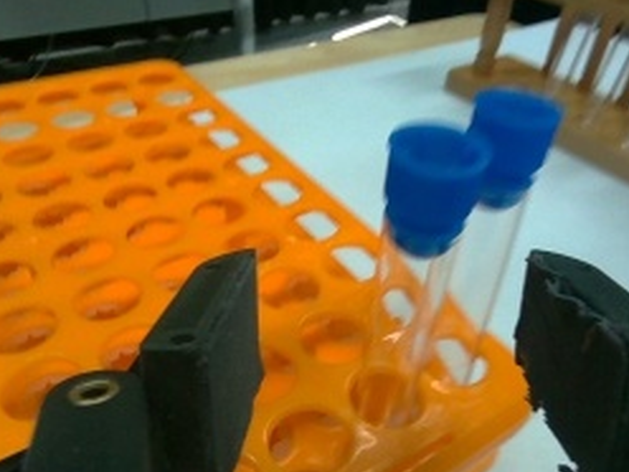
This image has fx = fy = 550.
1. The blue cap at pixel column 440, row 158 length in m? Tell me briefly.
0.022 m or so.
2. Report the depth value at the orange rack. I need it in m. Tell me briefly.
Around 0.196 m.
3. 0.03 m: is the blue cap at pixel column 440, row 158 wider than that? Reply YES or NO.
NO
